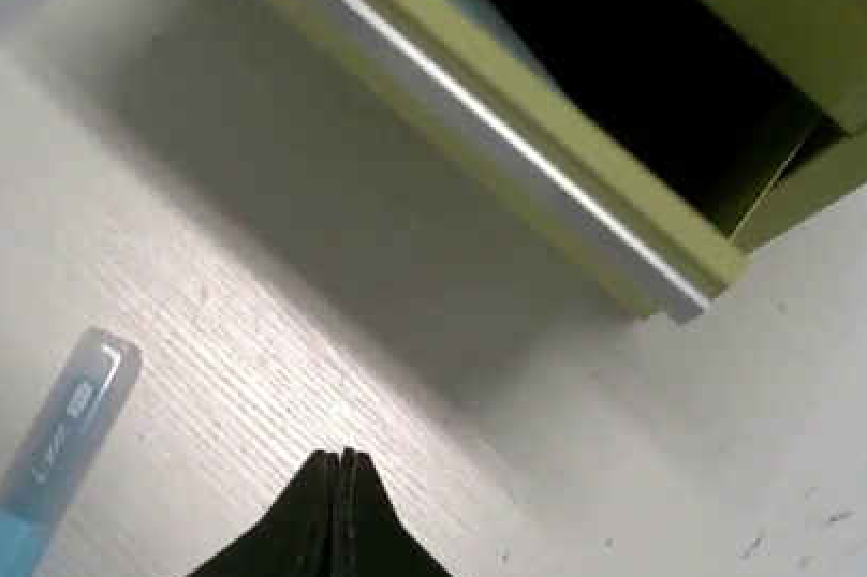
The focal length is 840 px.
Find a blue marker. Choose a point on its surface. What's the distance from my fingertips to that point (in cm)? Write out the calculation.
Where the fingertips would meet: at (340, 473), depth ~ 14.9 cm
Blue marker: at (5, 548), depth ~ 28.2 cm
Ahead = object depth - fingertip depth = 28.2 - 14.9 = 13.3 cm
Right of the fingertips ~ -11.9 cm
Down from the fingertips ~ 4.0 cm
Straight-line distance = sqrt(ahead**2 + right**2 + down**2) = sqrt(13.3**2 + (-11.9)**2 + 4.0**2) = 18.3 cm
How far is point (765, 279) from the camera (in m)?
0.38
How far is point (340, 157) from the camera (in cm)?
35.5
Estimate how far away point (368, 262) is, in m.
0.35
